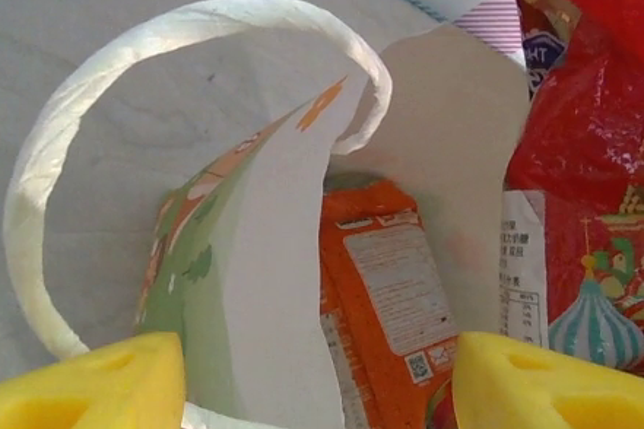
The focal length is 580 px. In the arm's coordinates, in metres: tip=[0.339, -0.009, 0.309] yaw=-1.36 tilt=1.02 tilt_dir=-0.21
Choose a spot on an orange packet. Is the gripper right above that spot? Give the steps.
Orange packet: at (389, 305)
Where the gripper would land: (22, 398)
Error right in the picture ≈ 0.128 m
Error up in the picture ≈ 0.039 m
Picture right, in the arm's axes = (cos(yaw), sin(yaw)) = (cos(-1.36), sin(-1.36)) = (0.209, -0.978)
Picture up, in the arm's axes = (-sin(yaw), cos(yaw)) = (0.978, 0.209)
Move = error right × picture right + error up × picture up = 0.128 × (0.209, -0.978) + 0.039 × (0.978, 0.209) = (0.065, -0.117) m
New position = tip + move = (0.339, -0.009) + (0.065, -0.117) = (0.404, -0.126) m
Distance to move = √(0.065² + (-0.117)²) = 0.134 m
Lined up (within 0.02 m)? 0.134 ≥ 0.02, so no
